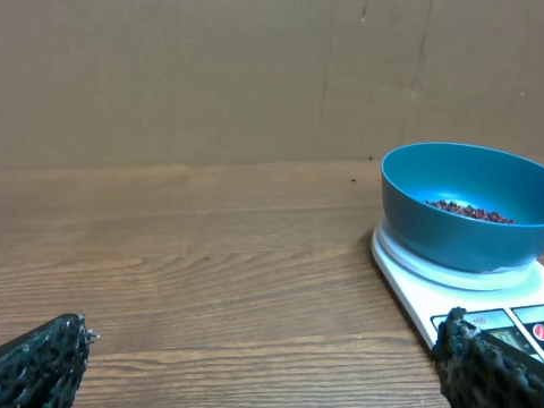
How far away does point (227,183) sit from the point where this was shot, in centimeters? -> About 54.9 centimeters.
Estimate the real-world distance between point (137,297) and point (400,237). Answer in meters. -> About 0.250 meters.
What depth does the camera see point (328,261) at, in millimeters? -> About 393 millimeters.
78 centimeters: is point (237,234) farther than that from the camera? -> No.
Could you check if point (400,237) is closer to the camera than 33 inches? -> Yes.
